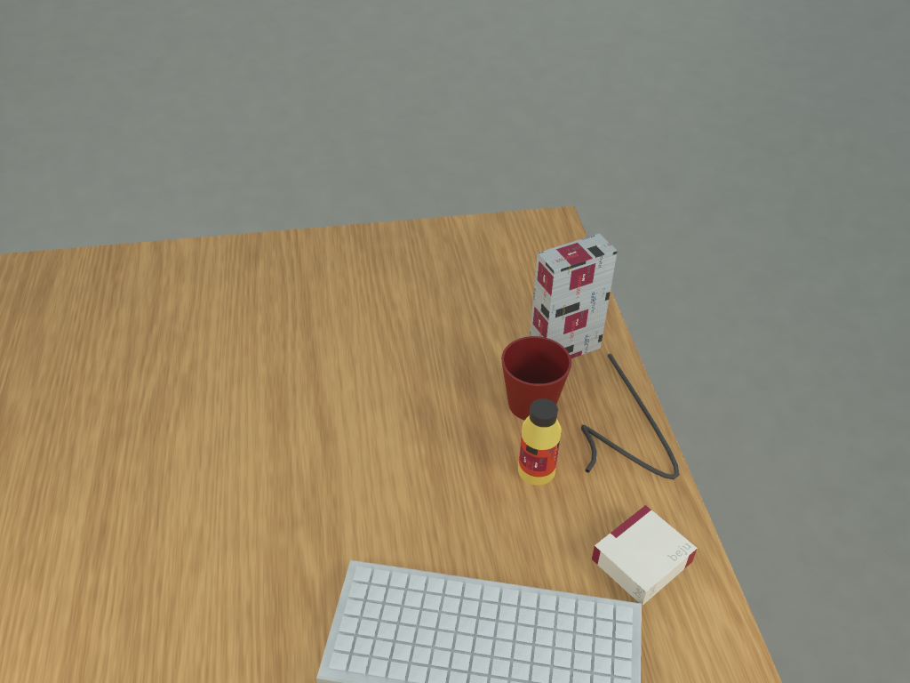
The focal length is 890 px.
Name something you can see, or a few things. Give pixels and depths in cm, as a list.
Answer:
- cup (536, 369): 110.9 cm
- box (573, 293): 108.3 cm

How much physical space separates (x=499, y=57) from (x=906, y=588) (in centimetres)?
232.9

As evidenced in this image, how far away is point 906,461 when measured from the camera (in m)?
1.963

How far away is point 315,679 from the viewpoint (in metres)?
0.850

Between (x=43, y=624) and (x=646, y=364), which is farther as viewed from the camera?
(x=646, y=364)

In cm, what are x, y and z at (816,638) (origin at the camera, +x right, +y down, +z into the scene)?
(67.0, 55.1, 165.6)

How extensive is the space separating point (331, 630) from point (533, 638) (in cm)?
19.7

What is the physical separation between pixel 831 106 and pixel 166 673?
9.735ft

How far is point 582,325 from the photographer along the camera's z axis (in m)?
1.132

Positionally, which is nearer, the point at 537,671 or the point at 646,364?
the point at 537,671

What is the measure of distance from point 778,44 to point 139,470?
317.4cm

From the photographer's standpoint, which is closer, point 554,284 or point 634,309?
point 554,284

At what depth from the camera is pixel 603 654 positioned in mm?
854

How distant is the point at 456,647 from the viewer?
85.6 centimetres

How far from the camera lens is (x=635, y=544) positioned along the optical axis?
3.051 ft

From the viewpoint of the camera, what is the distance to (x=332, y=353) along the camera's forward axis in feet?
3.835

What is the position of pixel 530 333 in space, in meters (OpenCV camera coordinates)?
(0.098, -0.011, 1.152)

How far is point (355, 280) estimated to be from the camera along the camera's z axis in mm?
1277
